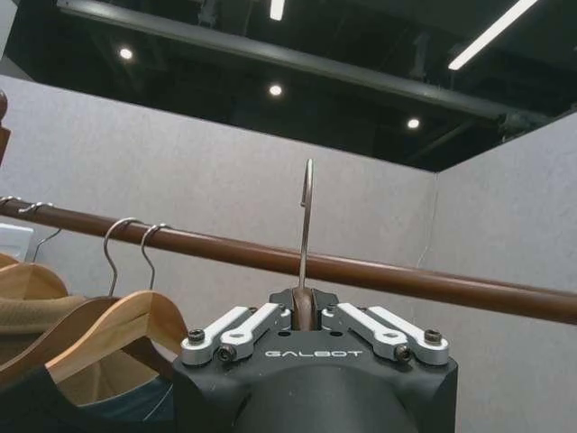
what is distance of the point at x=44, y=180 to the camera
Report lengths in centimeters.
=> 200.9 cm
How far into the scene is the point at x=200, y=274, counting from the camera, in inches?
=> 80.5 in
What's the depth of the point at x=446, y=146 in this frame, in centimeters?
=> 364.6 cm
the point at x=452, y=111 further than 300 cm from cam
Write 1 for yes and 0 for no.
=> 1
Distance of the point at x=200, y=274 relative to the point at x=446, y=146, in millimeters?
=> 2901 mm
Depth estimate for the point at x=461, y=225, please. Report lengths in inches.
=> 61.0 in
